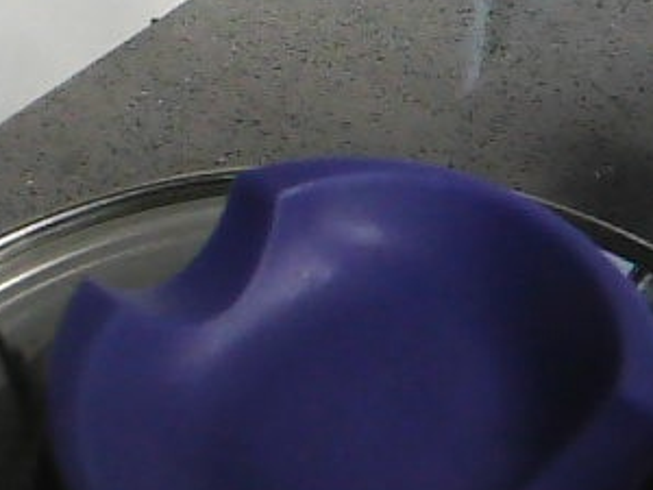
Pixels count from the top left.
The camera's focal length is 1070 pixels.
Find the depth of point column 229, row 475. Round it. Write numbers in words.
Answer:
Ten centimetres
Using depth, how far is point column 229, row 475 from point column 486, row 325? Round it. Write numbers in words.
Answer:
Three centimetres
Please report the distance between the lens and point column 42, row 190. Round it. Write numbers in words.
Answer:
Forty centimetres
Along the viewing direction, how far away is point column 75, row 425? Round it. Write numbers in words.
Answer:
Ten centimetres
